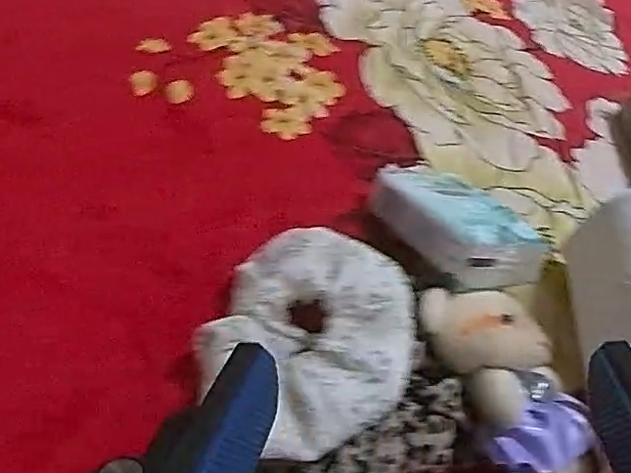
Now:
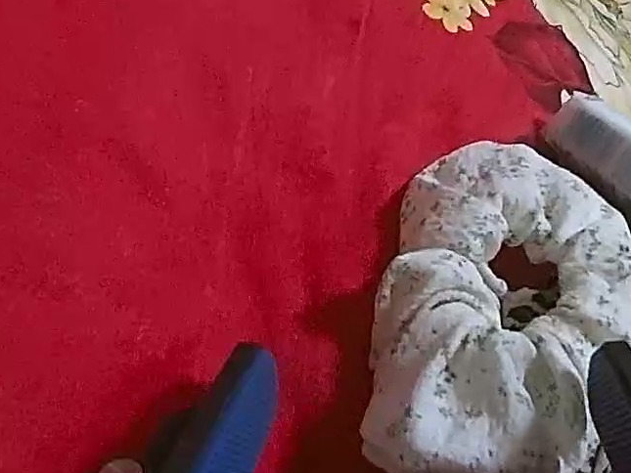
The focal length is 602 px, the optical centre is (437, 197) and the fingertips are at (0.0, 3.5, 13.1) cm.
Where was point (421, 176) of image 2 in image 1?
[241, 264]
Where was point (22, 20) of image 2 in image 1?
out of view
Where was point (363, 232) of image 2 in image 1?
[207, 307]
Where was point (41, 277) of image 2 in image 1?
[2, 365]
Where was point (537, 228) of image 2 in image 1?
[315, 289]
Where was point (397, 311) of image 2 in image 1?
[202, 358]
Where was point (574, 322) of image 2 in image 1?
[322, 355]
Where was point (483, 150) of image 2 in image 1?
[287, 237]
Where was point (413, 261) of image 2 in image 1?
[213, 326]
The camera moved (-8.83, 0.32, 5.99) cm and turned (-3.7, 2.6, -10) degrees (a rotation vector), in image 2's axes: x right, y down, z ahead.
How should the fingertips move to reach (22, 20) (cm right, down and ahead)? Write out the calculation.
Match in image 1: out of view, so can't triangulate
Depth: about 13.9 cm
Right of the camera: about -12.1 cm
Down from the camera: about -5.2 cm
From the fingertips = (right, down, depth) - fingertips = (-12.1, -5.2, 13.9) - (0.0, 3.5, 13.1) = (-12.1, -8.7, 0.8) cm
Between the fingers? no
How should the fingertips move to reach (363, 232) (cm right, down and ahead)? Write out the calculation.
Match in image 1: (207, 307)
Lens distortion: too large to triangulate
Depth: about 16.7 cm
Right of the camera = (x - centre x) * depth / focal length = (363 - 437) * 16.7 / 602 = -2.1 cm
Down from the camera = (y - centre y) * depth / focal length = (232 - 197) * 16.7 / 602 = 1.0 cm
From the fingertips = (right, down, depth) - fingertips = (-2.1, 1.0, 16.7) - (0.0, 3.5, 13.1) = (-2.1, -2.5, 3.6) cm
Between the fingers? no
